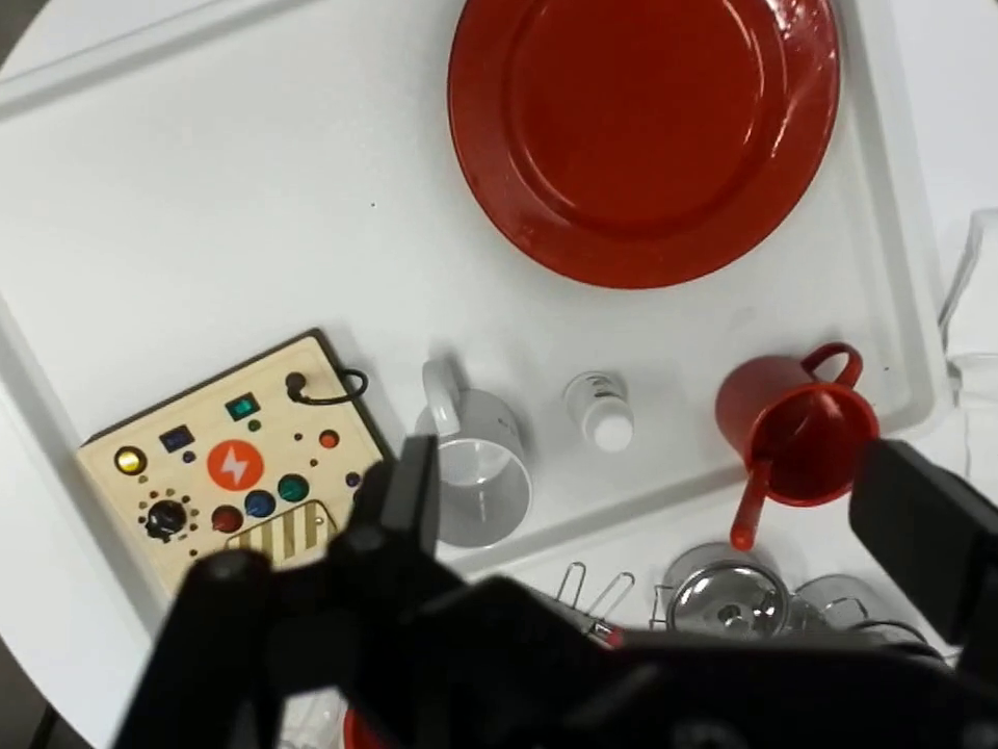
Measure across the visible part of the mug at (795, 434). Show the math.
Physical size ≈ 10.8 cm
Edge pixels: (780, 355), (809, 505)
Apparent size = √((809 − 780)² + (505 − 355)²) = 153 px
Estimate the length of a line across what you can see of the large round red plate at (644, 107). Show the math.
Physical size ≈ 25.2 cm
Edge pixels: (454, 144), (826, 144)
Apparent size = 826 − 454 = 372 px
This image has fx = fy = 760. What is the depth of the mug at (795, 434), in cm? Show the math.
Distance from the camera = focal length × physical size / apparent size = 760 × 10.8 / 153 = 53.6 cm
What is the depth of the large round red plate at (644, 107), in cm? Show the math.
Distance from the camera = focal length × physical size / apparent size = 760 × 25.2 / 372 = 51.5 cm
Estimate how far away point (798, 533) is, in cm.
62.3
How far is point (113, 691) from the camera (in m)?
0.64
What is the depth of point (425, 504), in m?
0.13
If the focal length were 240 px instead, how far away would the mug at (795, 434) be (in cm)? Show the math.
Distance from the camera = focal length × physical size / apparent size = 240 × 10.8 / 153 = 16.9 cm
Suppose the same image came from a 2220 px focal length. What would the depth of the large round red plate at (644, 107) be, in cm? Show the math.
Distance from the camera = focal length × physical size / apparent size = 2220 × 25.2 / 372 = 150.4 cm
